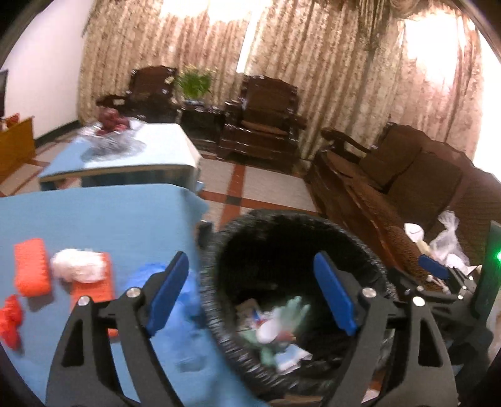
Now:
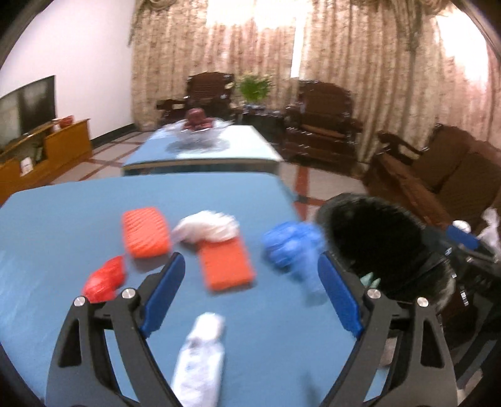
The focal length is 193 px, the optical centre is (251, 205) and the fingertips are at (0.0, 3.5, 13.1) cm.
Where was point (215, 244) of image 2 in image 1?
[86, 285]
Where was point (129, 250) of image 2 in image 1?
[19, 289]
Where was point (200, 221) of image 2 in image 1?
[66, 261]
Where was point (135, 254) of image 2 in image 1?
[23, 293]
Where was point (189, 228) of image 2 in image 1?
[57, 268]
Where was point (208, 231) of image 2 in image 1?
[73, 273]
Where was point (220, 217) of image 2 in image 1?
[86, 253]
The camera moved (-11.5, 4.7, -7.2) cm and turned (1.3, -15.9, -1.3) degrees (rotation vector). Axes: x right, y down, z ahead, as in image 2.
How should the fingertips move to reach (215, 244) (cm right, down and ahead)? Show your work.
Match in image 1: (86, 285)
Lens distortion: too large to triangulate
Depth by eye ≈ 29.3 cm
Right of the camera ≈ -5.6 cm
Down from the camera ≈ 6.0 cm
From the fingertips = (right, down, depth) − fingertips = (-5.6, 6.0, 29.3) − (0.0, 3.5, 13.1) = (-5.6, 2.5, 16.2) cm
Would the fingertips close on that exact spot? no
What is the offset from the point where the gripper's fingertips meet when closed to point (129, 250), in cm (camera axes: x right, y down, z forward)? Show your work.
Match in image 1: (19, 289)
Lens distortion: too large to triangulate
Depth by eye ≈ 24.0 cm
Right of the camera ≈ -18.2 cm
Down from the camera ≈ 6.7 cm
From the fingertips = (right, down, depth) − fingertips = (-18.2, 6.7, 24.0) − (0.0, 3.5, 13.1) = (-18.2, 3.2, 10.9) cm
Would the fingertips close on that exact spot? no
